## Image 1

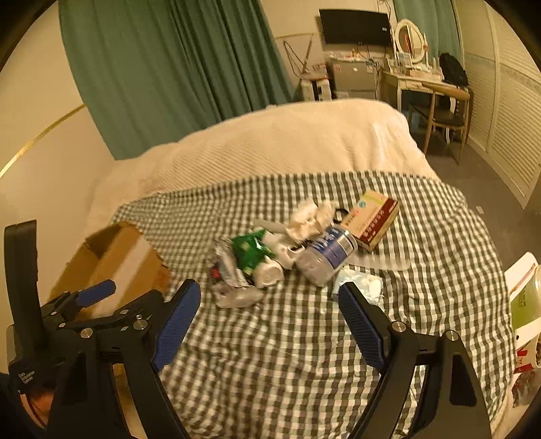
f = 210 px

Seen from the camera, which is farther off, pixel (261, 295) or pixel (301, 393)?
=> pixel (261, 295)
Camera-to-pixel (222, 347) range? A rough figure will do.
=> 27 cm
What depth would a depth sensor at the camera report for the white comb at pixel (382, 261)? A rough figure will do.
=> 30 cm
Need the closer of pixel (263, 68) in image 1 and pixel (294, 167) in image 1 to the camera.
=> pixel (294, 167) in image 1
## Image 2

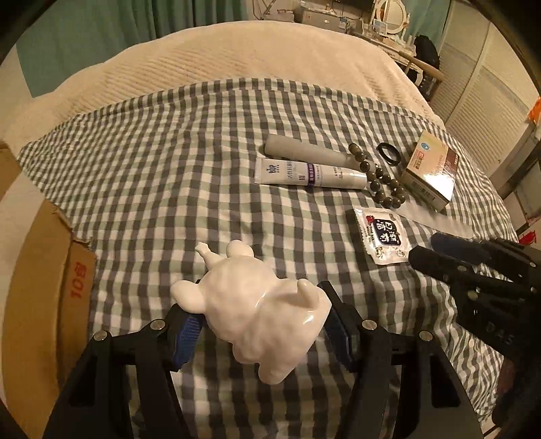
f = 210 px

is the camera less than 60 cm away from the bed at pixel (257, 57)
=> yep
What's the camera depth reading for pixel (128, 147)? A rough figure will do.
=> 21 cm
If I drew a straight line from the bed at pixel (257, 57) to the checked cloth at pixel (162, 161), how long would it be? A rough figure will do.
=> 25 cm
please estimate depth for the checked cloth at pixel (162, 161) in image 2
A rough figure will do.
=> 19 cm
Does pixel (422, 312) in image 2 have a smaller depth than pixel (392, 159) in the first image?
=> yep
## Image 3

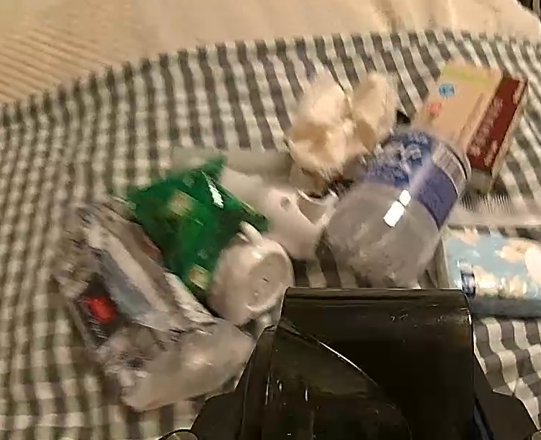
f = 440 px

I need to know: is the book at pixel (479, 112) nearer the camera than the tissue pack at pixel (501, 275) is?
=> nope
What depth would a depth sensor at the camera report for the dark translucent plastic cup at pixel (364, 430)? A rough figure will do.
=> 8 cm
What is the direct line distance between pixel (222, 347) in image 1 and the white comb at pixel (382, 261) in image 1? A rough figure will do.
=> 28 cm
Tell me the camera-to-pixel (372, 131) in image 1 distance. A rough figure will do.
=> 49 cm
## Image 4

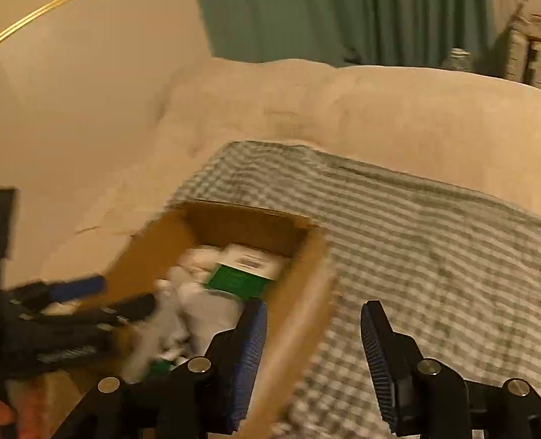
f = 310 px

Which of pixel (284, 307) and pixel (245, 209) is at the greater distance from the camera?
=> pixel (245, 209)
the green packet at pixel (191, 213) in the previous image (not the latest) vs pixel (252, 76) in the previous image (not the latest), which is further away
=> pixel (252, 76) in the previous image (not the latest)
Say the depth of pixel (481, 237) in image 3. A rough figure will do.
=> 24 cm
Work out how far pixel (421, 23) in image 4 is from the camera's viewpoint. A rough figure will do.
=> 171 cm
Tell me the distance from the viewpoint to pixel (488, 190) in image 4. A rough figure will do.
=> 40 cm
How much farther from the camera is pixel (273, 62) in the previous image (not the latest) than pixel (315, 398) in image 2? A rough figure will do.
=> 28 cm
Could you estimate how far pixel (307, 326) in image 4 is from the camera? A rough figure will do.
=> 28 cm
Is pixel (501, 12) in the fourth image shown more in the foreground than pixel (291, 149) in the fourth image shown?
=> nope
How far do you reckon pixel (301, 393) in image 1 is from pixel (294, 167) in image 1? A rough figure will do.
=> 46 cm
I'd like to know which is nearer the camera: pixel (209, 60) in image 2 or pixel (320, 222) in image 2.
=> pixel (320, 222) in image 2
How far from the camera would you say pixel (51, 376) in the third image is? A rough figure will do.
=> 23 cm
